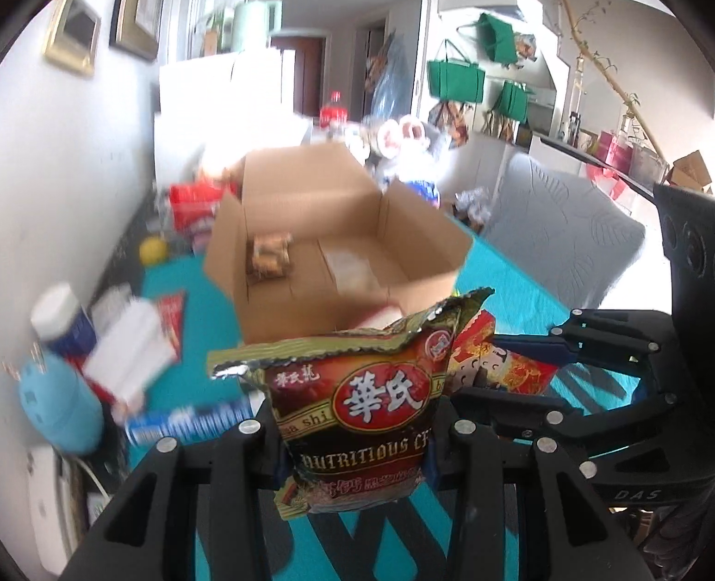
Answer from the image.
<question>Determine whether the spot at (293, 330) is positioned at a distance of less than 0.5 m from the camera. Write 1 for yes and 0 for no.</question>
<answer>1</answer>
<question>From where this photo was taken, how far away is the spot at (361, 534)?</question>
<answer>around 0.160 m</answer>
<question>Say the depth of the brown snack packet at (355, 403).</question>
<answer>around 0.066 m</answer>
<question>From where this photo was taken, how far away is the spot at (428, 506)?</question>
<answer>around 0.180 m</answer>
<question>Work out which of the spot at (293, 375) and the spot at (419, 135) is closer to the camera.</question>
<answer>the spot at (293, 375)</answer>
